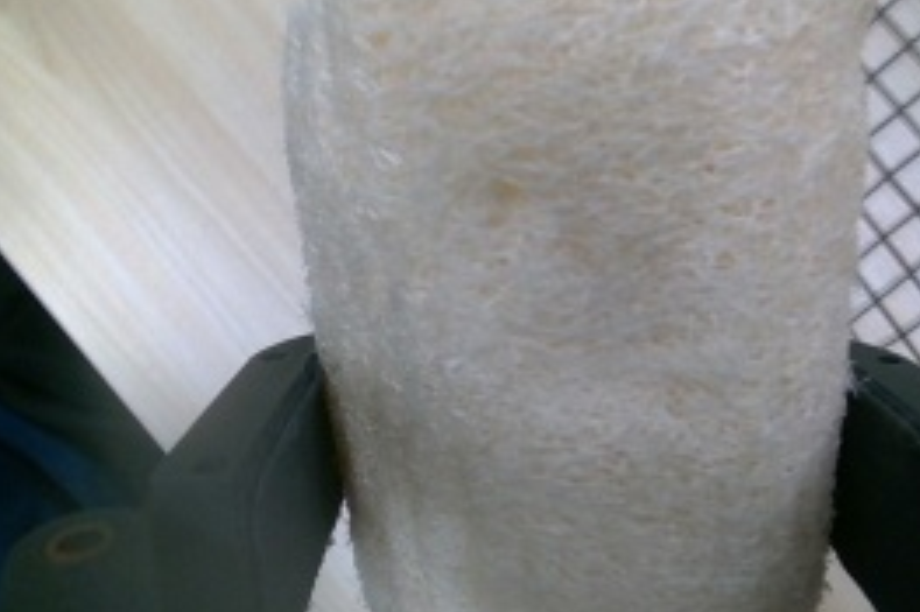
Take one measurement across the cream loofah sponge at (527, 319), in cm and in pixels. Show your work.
Real size ~ 5.4 cm
Opposite edges: (313, 319), (851, 319)
Size in pixels = 851 - 313 = 538 px
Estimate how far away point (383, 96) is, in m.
0.063
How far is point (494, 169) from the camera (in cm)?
6.3
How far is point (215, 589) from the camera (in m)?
0.069
